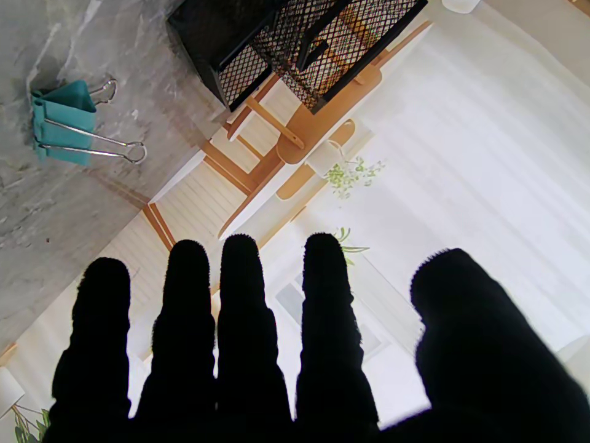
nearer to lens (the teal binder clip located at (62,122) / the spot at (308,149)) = teal binder clip located at (62,122)
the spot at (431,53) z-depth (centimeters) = 47.9
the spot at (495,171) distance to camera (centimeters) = 46.8
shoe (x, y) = Shoe not found.
